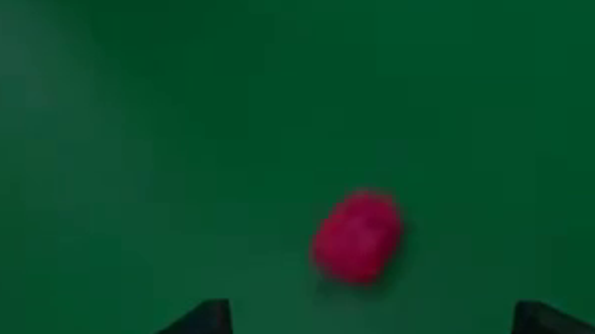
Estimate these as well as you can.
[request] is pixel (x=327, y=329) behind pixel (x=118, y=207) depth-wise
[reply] no
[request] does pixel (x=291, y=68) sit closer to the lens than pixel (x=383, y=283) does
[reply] no
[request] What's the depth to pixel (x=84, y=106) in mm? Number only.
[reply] 320
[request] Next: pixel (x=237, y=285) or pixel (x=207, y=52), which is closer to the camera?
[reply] pixel (x=237, y=285)
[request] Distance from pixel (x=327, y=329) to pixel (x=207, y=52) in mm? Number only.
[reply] 141
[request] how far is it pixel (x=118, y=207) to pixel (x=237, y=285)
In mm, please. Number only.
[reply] 70
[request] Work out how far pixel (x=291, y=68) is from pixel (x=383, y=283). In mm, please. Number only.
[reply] 105
